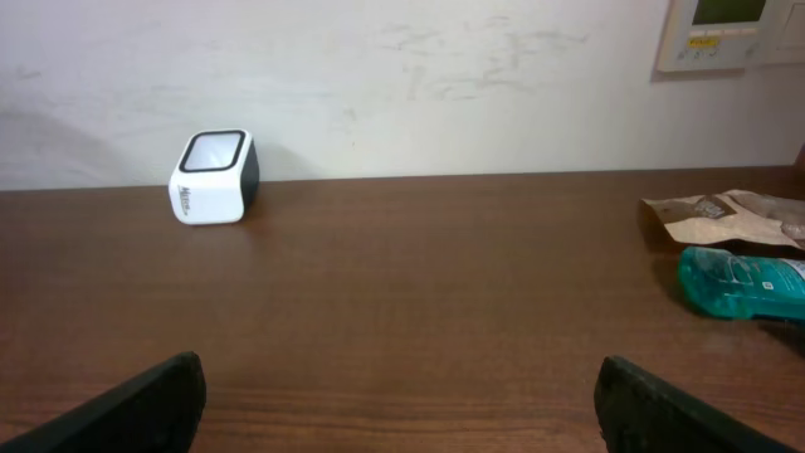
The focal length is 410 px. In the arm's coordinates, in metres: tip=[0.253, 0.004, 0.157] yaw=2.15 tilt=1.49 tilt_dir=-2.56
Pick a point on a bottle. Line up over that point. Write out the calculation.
Bottle: pixel (738, 287)
Where the gripper would land: below the picture
Gap right in the picture ≈ 0.262 m
Gap up in the picture ≈ 0.193 m
Picture right, in the arm's axes = (cos(yaw), sin(yaw)) = (cos(2.15), sin(2.15)) = (-0.547, 0.837)
Picture up, in the arm's axes = (-sin(yaw), cos(yaw)) = (-0.837, -0.547)
Move = gap right × picture right + gap up × picture up = 0.262 × (-0.547, 0.837) + 0.193 × (-0.837, -0.547) = (-0.305, 0.114) m
Goal = tip + move = (0.253, 0.004) + (-0.305, 0.114) = (-0.052, 0.118) m
Length of the move = √((-0.305)² + 0.114²) = 0.326 m
Lined up already (within 0.02 m)? 0.326 ≥ 0.02, so no
